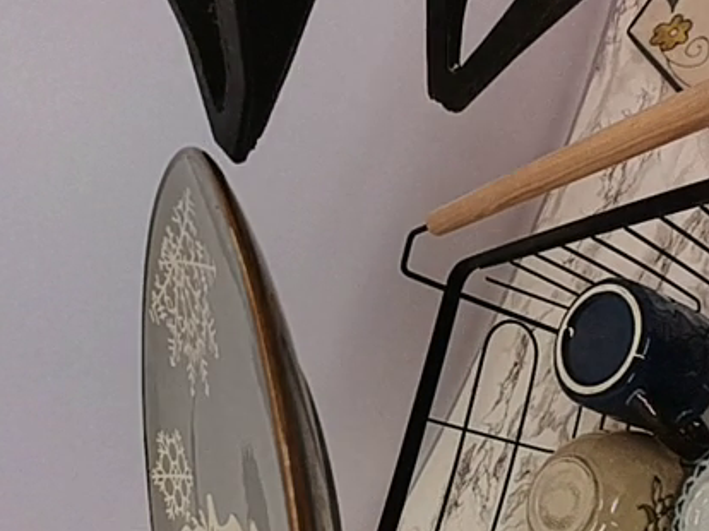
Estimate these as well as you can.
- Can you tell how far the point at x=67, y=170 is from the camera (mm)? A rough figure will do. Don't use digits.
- four hundred ninety-two millimetres
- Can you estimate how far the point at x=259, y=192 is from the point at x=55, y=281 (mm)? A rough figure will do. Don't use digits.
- two hundred nineteen millimetres
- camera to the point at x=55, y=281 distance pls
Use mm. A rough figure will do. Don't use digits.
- five hundred eight millimetres
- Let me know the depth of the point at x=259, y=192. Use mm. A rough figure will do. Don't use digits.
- five hundred fifty-four millimetres
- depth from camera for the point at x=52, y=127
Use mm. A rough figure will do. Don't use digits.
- four hundred eighty millimetres
